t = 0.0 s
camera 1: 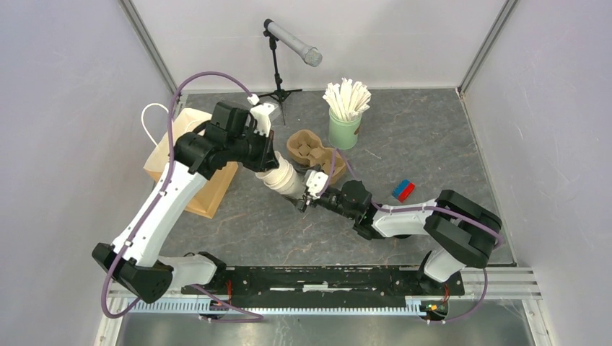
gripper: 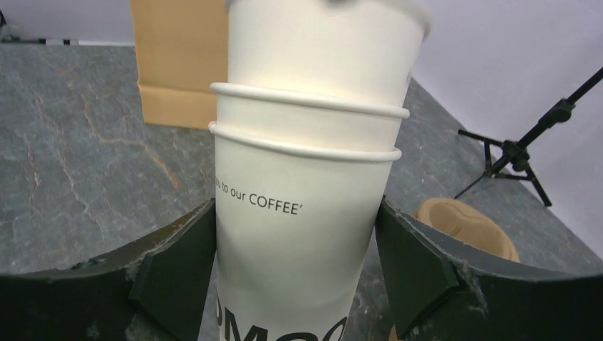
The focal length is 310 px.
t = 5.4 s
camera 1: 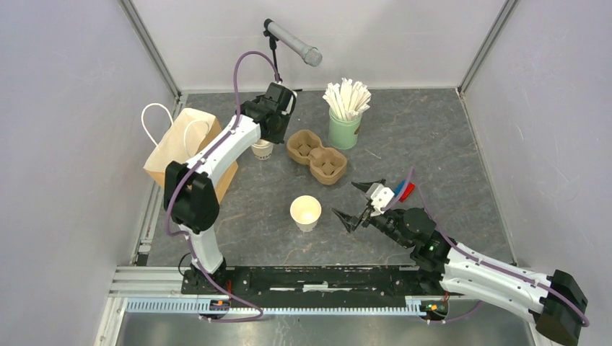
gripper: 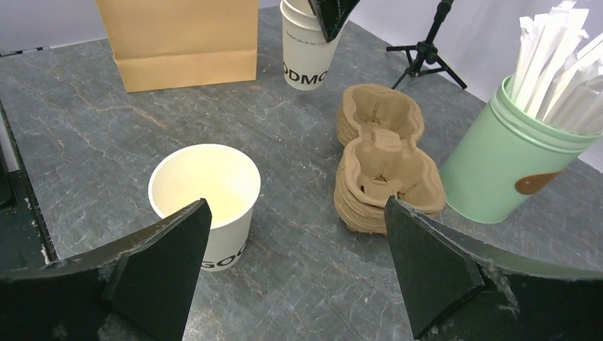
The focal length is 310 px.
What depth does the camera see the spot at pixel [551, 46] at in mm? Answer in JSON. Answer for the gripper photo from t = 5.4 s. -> {"estimate_mm": 307}
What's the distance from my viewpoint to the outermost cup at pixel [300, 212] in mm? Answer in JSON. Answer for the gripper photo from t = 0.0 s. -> {"estimate_mm": 109}
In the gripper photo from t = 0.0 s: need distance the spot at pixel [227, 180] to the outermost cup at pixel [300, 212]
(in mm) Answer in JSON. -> {"estimate_mm": 31}
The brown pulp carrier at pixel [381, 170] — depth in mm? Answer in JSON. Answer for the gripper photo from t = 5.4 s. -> {"estimate_mm": 367}
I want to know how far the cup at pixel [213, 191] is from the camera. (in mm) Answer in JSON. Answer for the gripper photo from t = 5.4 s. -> {"estimate_mm": 280}
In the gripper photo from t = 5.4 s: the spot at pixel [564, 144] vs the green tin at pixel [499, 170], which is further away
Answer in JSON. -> {"estimate": "green tin at pixel [499, 170]"}
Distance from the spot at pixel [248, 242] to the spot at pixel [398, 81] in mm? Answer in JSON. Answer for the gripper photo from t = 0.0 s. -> {"estimate_mm": 81}
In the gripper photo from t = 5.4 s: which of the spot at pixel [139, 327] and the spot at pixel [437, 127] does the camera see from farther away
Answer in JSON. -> {"estimate": "spot at pixel [437, 127]"}
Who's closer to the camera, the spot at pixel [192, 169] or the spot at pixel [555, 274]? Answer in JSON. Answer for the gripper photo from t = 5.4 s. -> {"estimate": "spot at pixel [555, 274]"}
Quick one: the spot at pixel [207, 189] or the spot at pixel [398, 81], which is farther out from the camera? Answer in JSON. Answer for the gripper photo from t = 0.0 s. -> {"estimate": "spot at pixel [207, 189]"}
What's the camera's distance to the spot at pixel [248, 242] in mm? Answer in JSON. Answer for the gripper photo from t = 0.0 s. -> {"estimate_mm": 117}
